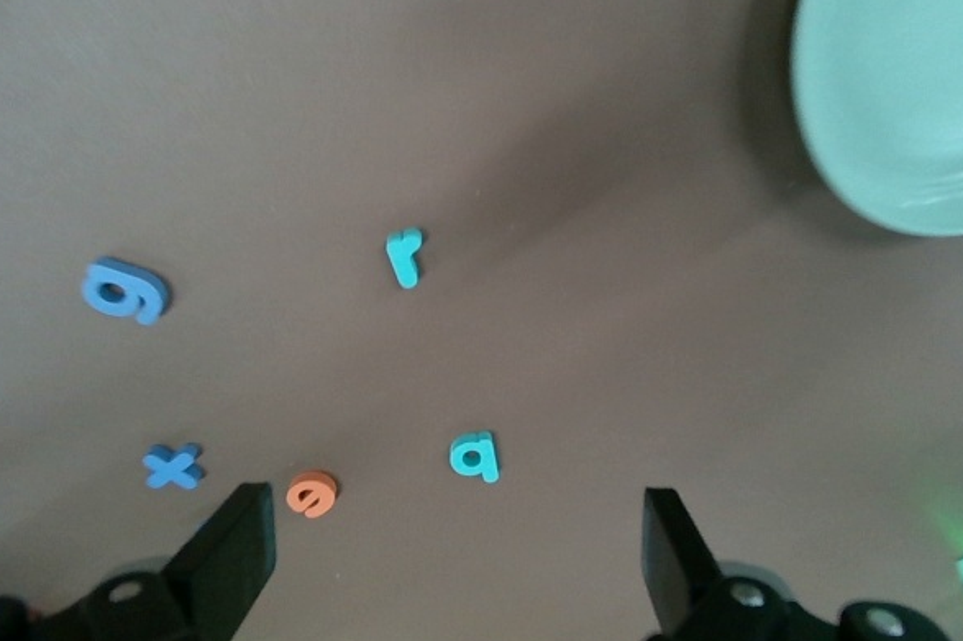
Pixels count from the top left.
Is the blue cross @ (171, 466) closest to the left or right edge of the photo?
left

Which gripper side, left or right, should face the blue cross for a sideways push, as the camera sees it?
left

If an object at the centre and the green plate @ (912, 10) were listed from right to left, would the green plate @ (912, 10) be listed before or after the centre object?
before

